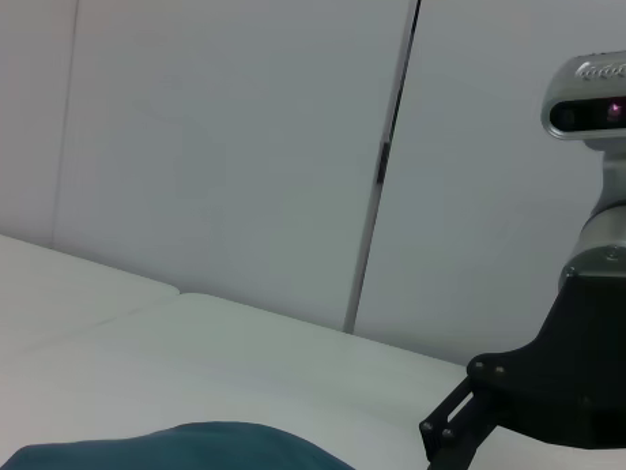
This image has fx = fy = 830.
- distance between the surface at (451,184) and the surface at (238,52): 268 mm
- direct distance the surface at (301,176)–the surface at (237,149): 80 mm
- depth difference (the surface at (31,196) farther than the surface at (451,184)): 156 mm
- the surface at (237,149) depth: 912 mm
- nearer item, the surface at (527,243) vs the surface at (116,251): the surface at (527,243)
